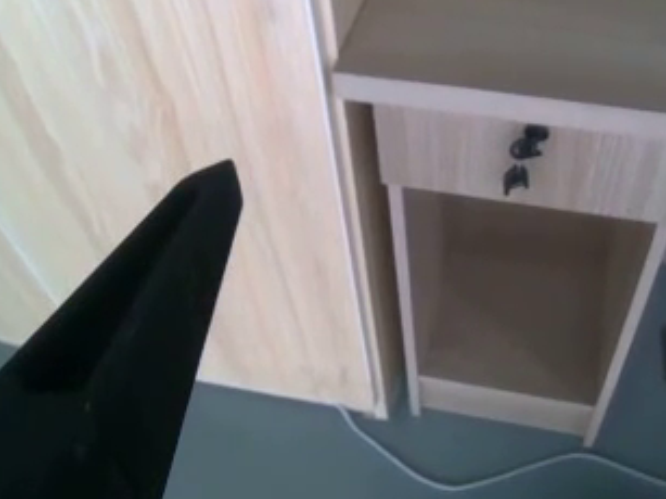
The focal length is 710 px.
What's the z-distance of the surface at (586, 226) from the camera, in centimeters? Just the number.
109.9
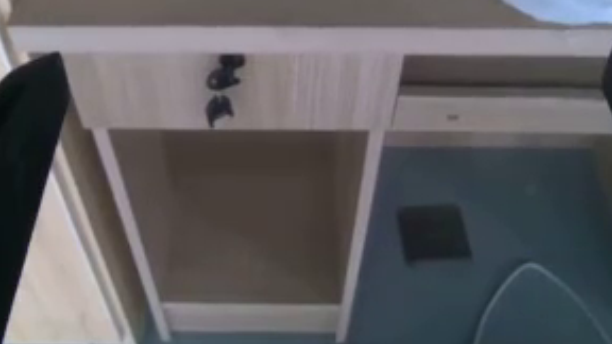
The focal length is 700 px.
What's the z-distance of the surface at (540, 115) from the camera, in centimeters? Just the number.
63.7
